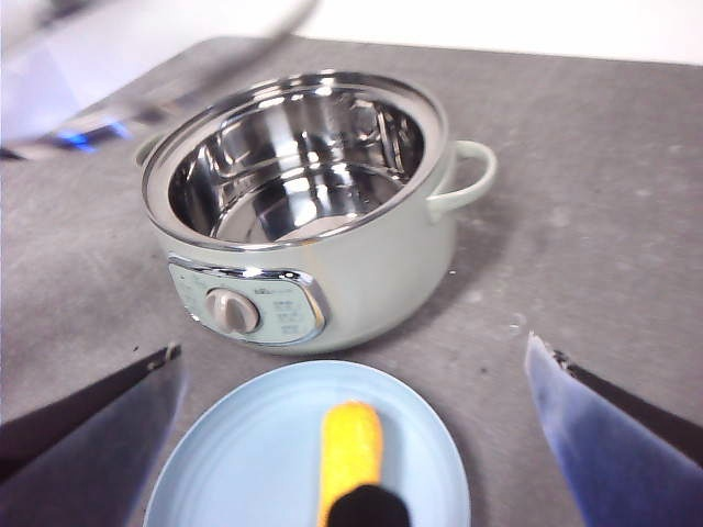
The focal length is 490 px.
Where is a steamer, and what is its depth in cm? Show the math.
Location: (372, 276)
Edges: (169, 266), (486, 147)
Apparent span = sqrt((486 - 169)^2 + (266 - 147)^2) = 339 px
Actual span: about 24.3 cm
Depth = focal length * actual span / apparent span = 490 * 24.3 / 339 = 35.1 cm
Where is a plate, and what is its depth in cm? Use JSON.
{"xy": [242, 460], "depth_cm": 34.7}
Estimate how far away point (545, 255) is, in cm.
44.1
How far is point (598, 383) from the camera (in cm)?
10.8
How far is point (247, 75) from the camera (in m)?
0.825
